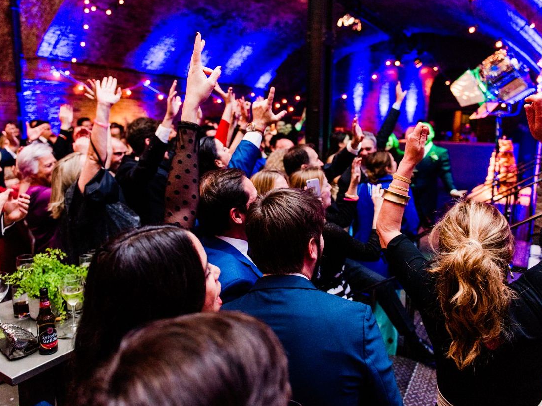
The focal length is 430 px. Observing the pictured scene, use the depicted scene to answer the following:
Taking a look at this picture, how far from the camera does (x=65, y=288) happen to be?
1.94m

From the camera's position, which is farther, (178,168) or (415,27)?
(415,27)

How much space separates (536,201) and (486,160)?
21.4 feet

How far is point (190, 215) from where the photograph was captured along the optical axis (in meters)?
1.57

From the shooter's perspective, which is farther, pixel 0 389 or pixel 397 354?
pixel 397 354

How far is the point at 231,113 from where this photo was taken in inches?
122

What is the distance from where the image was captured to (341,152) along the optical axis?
396cm

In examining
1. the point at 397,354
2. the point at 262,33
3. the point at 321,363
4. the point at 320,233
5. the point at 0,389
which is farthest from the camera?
the point at 262,33

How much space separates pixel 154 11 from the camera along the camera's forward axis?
9407 mm

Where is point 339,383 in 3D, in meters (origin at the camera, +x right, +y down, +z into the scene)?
(0.18, 0.48, 1.16)

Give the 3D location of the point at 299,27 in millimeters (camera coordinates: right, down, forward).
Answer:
(809, -4967, 12294)

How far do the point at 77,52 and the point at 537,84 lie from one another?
8563mm

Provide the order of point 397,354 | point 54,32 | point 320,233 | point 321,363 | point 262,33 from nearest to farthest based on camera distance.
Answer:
point 321,363
point 320,233
point 397,354
point 54,32
point 262,33

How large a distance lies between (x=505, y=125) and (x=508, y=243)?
12806mm

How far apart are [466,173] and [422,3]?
4.30 m

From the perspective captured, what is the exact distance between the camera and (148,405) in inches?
17.7

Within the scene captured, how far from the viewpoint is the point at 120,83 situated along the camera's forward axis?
10011mm

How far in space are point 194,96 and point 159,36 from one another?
31.5ft

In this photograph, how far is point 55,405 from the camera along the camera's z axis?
2310 millimetres

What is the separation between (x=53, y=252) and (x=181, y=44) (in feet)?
31.2

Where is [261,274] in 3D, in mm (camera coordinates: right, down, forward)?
(-39, 293, 1776)

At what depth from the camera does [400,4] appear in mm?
10099

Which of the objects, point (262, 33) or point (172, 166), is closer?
point (172, 166)
